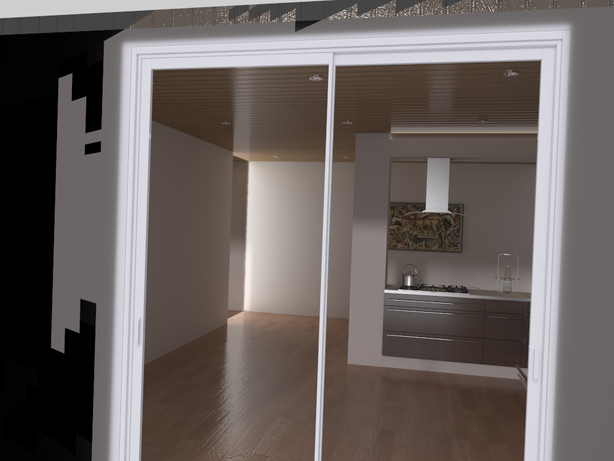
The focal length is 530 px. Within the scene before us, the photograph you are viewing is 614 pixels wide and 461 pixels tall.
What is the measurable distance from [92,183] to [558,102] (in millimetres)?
2526

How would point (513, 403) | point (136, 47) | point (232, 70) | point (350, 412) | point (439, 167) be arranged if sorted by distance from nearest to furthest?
point (136, 47), point (232, 70), point (350, 412), point (513, 403), point (439, 167)

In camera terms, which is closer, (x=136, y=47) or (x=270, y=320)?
(x=136, y=47)

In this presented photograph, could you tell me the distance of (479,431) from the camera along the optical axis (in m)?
4.31

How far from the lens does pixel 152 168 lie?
590cm

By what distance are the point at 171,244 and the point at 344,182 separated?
373cm

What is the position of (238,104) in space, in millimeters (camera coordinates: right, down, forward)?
(-633, -1157, 4900)

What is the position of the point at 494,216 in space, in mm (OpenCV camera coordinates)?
(3066, -230, 8674)

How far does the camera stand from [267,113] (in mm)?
5266

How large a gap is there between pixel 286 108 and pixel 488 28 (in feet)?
8.67

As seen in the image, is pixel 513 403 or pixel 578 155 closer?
pixel 578 155

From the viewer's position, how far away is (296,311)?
9.40 metres

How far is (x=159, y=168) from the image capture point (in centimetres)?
606

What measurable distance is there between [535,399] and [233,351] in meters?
4.55

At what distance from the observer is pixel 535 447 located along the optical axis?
8.61 ft

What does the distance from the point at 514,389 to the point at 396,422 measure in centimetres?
174

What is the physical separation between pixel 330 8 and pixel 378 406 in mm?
3471

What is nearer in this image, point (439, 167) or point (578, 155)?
point (578, 155)

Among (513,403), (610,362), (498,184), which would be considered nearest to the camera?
(610,362)

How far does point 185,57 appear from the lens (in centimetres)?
298

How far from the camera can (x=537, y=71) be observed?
11.6 ft

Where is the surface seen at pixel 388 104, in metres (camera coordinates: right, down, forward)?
(0.72, -1.11, 4.68)

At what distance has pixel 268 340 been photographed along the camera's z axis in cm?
734
